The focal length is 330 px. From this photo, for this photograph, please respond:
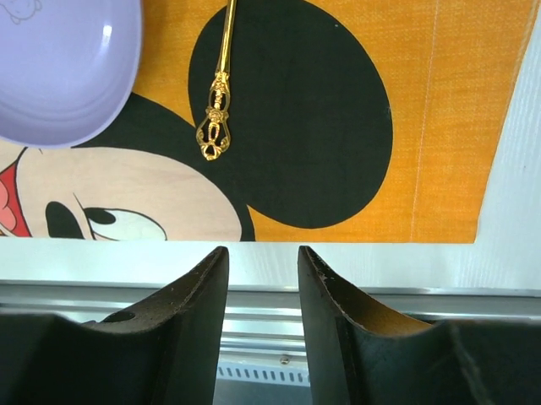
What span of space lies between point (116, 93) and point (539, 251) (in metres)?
0.327

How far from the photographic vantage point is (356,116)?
215 mm

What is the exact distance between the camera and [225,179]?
10.15 inches

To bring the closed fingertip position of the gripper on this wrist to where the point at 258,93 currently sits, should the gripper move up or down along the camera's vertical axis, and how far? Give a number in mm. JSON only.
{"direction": "up", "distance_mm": 94}

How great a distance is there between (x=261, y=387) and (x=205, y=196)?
27.2 centimetres

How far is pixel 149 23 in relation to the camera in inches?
8.11

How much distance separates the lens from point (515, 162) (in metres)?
0.215

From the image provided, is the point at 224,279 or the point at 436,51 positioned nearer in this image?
the point at 224,279

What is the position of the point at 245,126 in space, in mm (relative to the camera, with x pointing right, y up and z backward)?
(-17, 56, -232)

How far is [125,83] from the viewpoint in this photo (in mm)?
211

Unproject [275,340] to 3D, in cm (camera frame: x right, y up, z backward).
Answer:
(0.5, -14.5, -35.4)

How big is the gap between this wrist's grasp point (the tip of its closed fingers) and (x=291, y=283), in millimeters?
168

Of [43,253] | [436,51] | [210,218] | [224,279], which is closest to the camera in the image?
[224,279]

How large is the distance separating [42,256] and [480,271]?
0.419 meters

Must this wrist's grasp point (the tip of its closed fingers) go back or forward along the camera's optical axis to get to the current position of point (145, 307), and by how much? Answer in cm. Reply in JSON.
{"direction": "back", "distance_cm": 7.0}

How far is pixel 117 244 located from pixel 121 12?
0.202 meters

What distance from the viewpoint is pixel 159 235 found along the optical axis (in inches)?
11.83

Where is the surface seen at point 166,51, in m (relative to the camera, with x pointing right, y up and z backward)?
(-0.068, 0.100, -0.213)

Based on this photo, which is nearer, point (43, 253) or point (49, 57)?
point (49, 57)

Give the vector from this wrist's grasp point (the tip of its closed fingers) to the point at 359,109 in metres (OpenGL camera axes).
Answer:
(0.061, 0.082, -0.064)

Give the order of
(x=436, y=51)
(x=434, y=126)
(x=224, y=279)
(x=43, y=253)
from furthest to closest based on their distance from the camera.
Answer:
(x=43, y=253)
(x=434, y=126)
(x=436, y=51)
(x=224, y=279)

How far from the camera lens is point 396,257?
270 mm

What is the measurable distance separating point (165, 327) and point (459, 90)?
0.211 meters

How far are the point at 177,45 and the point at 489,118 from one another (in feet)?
0.659

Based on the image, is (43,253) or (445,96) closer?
(445,96)

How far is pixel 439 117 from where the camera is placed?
207 millimetres

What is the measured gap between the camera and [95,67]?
223 mm
